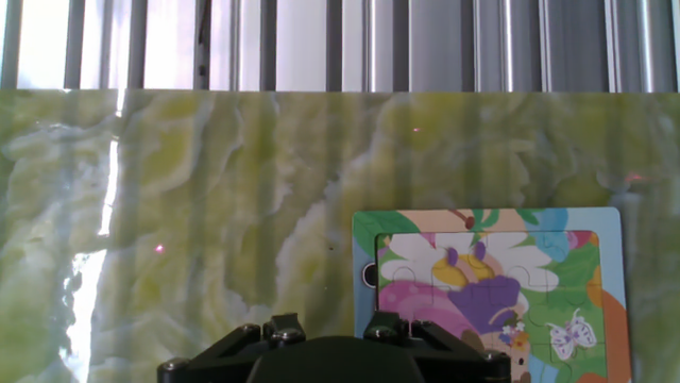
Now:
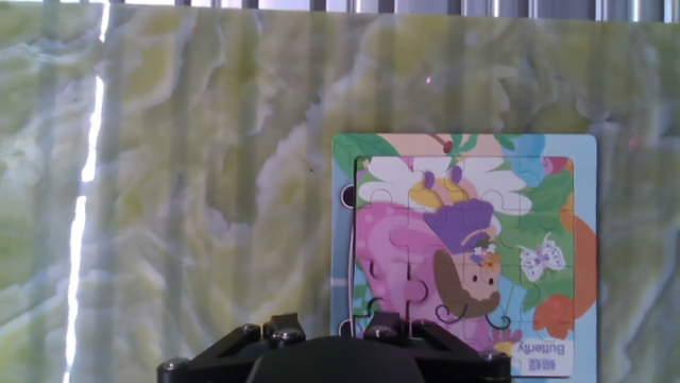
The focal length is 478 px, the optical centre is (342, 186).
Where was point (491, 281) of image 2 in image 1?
[521, 361]
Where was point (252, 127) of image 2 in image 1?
[270, 206]
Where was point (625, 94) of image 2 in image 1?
[644, 164]
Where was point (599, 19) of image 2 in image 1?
[613, 90]
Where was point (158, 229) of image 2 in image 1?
[177, 314]
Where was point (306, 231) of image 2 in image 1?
[327, 312]
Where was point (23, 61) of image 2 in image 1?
[43, 147]
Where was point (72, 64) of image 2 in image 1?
[91, 149]
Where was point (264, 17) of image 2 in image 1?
[281, 99]
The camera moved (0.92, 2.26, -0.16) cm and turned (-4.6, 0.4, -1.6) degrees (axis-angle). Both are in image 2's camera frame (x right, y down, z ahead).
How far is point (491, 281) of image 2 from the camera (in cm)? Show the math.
Same point in image 1: (521, 361)
Lens distortion: small
Without the rotation = (521, 361) rotated by (4.6, -0.4, 1.6) degrees = (508, 323)
Shift in y = 323 - 281 = 42 px
Pixels from centre = 323 - 186 = 137 px
Depth = (focal length * move down - pixels from centre * move ahead) / shift = (478 * 2.26 - 137 * (-0.16)) / 42 = (1080.28 - (-21.92)) / 42 = 1102.2 / 42 = 26.2 cm
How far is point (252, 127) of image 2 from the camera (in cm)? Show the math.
Same point in image 1: (270, 206)
Lens distortion: small
Without the rotation = (270, 206) rotated by (4.6, -0.4, 1.6) degrees = (267, 166)
Shift in y = 166 - 127 = 39 px
Pixels from centre = 166 - 186 = -20 px
Depth = (focal length * move down - pixels from centre * move ahead) / shift = (478 * 2.26 - (-20) * (-0.16)) / 39 = (1080.28 - 3.2) / 39 = 1077.08 / 39 = 27.6 cm
